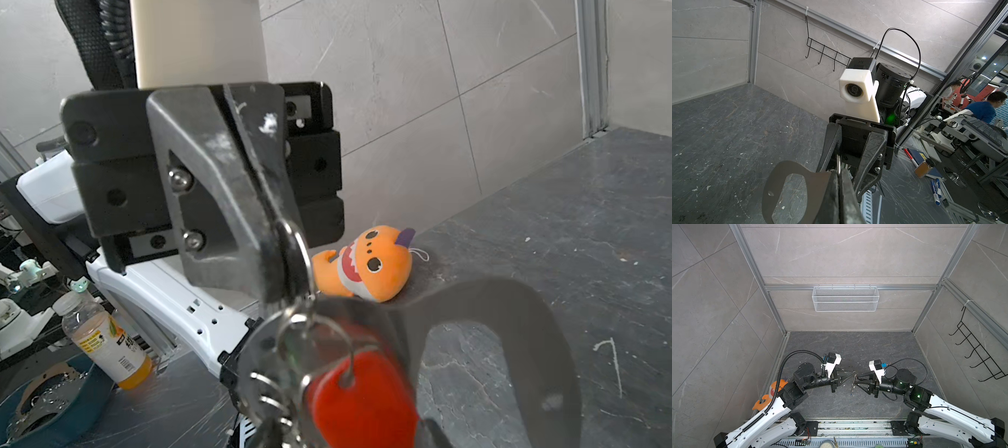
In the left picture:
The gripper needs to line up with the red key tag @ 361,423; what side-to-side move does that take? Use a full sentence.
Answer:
Measured left/right from the fingertips, the red key tag @ 361,423 sits 4 mm right.
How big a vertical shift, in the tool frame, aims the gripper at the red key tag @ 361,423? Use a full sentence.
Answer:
In the gripper frame, the vertical correction needed to align with the red key tag @ 361,423 is 14 mm up.
